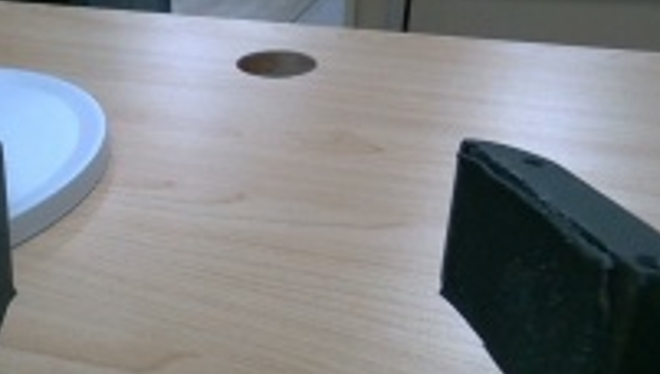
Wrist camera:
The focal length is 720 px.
Pick the nearer of pixel <274, 1> and pixel <146, 185>.
=> pixel <146, 185>
How far back from the lens is pixel <119, 103>? Don't use digits.
=> thirty-eight centimetres
What's the z-distance of pixel <146, 264> from the camera? Don't use digits.
=> twenty-six centimetres
What's the camera's distance to pixel <123, 136>? Don't use digits.
=> thirty-five centimetres
Tell me how far into the scene pixel <224, 310> sits, measured from the camera. Don't use digits.
=> twenty-four centimetres
